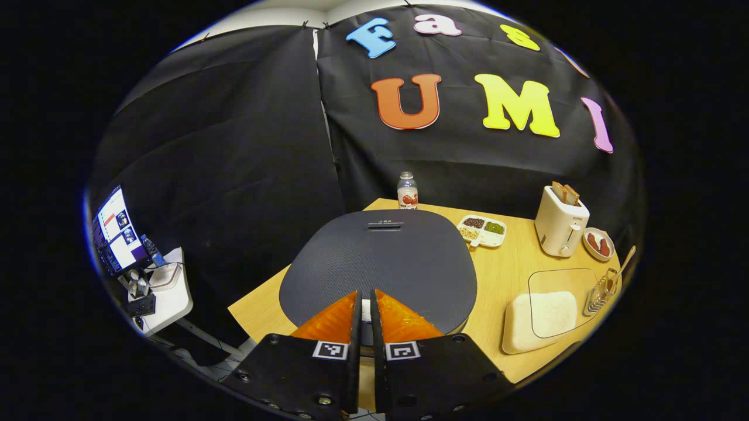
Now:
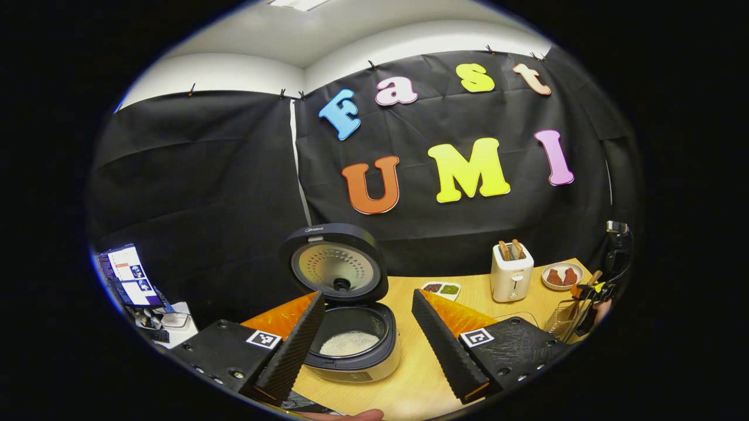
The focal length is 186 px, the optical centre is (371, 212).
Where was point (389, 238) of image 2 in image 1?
[423, 157]
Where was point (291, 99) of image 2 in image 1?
[314, 29]
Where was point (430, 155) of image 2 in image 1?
[477, 80]
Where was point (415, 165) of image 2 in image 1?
[459, 86]
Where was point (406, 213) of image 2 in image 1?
[446, 133]
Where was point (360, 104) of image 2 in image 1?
[395, 30]
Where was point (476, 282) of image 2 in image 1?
[521, 226]
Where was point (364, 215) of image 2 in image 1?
[395, 130]
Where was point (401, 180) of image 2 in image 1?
[442, 98]
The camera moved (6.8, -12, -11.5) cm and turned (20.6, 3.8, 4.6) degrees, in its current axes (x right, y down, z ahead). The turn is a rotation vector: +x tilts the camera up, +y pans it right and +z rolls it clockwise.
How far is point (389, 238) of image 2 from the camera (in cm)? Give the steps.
Match in image 1: (423, 157)
Lens distortion: too large to triangulate
Depth by eye ≈ 84.1 cm
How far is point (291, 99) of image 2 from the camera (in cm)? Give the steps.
Match in image 1: (314, 29)
Lens distortion: too large to triangulate
Depth by eye ≈ 104.9 cm
